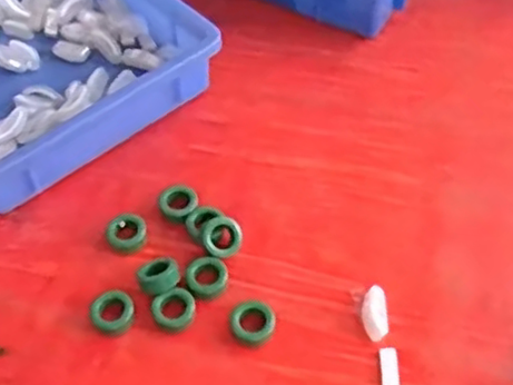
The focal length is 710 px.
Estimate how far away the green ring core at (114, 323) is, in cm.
50.2
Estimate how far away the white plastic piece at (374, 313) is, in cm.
49.0
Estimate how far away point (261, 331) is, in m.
0.48
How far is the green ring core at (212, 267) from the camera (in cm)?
51.3
